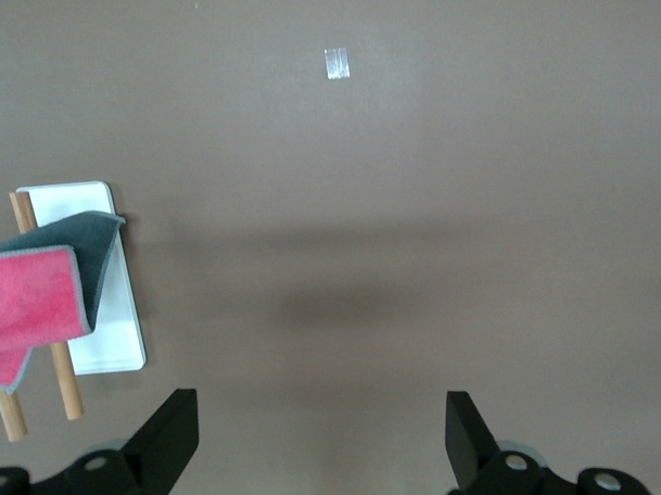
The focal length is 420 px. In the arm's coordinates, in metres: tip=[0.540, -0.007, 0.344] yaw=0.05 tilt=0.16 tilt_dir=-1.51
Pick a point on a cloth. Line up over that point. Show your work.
Cloth: pixel (41, 300)
Where the gripper would land: (341, 219)
Gap right in the picture ≈ -0.283 m
Gap up in the picture ≈ -0.047 m
Picture right, in the arm's axes = (cos(yaw), sin(yaw)) = (cos(0.05), sin(0.05)) = (0.999, 0.050)
Picture up, in the arm's axes = (-sin(yaw), cos(yaw)) = (-0.050, 0.999)
Move = gap right × picture right + gap up × picture up = -0.283 × (0.999, 0.050) + (-0.047) × (-0.050, 0.999) = (-0.280, -0.061) m
New position = tip + move = (0.540, -0.007) + (-0.280, -0.061) = (0.260, -0.068) m
Length of the move = √((-0.280)² + (-0.061)²) = 0.287 m
Lined up already (within 0.02 m)? 0.287 ≥ 0.02, so no
